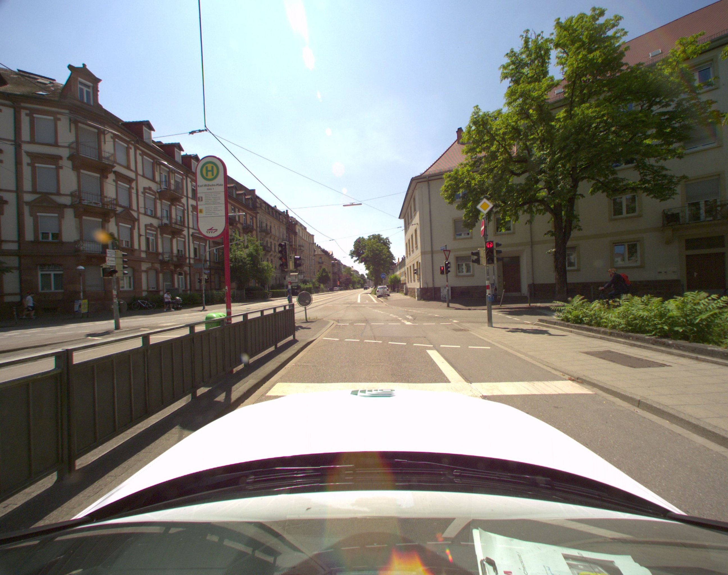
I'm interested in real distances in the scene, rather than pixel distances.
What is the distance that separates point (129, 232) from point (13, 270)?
27.1ft

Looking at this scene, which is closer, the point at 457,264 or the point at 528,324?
the point at 528,324

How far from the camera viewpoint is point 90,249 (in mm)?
21687

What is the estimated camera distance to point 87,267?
21.6 meters

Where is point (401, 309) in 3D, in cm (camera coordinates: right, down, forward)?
(211, 151, 1751)

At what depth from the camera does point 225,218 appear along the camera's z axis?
460 cm

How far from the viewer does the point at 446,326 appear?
33.1ft

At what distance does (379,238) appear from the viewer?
62.9 meters

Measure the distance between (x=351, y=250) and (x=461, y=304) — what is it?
45068 millimetres

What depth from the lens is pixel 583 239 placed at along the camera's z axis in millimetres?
18072

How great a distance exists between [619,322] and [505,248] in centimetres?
1506

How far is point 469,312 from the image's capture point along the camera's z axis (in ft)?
46.6

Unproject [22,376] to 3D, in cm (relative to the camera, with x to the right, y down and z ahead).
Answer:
(-652, 169, 512)

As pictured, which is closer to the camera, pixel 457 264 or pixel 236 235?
pixel 457 264

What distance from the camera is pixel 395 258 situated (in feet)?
206

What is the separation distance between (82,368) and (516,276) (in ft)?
76.2

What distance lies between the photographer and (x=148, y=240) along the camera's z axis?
26.9 metres

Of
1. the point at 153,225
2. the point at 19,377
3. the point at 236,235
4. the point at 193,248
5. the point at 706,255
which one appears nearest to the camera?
the point at 19,377

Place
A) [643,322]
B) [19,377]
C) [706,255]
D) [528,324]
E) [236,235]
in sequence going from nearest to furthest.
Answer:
[19,377] < [643,322] < [528,324] < [706,255] < [236,235]

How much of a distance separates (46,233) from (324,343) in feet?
88.4

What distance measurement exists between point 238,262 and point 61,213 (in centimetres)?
1603

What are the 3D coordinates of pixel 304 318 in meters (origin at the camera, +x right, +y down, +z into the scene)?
(-3.06, 1.53, 12.96)
